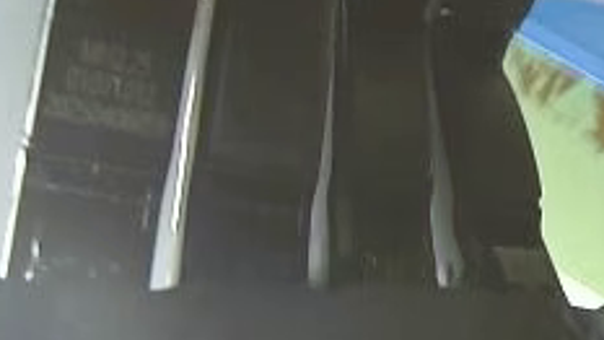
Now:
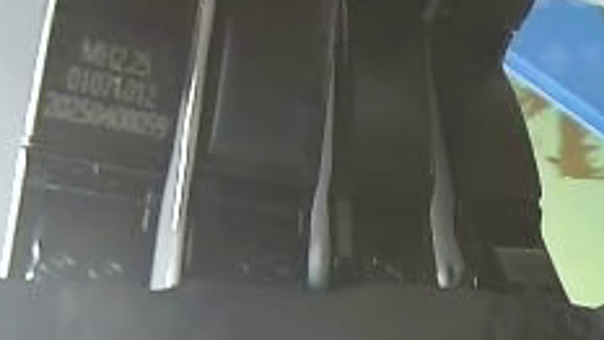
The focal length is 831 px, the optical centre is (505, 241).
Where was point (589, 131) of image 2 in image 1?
out of view
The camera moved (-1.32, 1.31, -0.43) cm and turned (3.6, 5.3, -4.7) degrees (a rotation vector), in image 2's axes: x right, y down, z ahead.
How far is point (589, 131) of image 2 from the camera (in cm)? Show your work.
In image 1: out of view, so can't triangulate
Estimated depth ≈ 33.2 cm
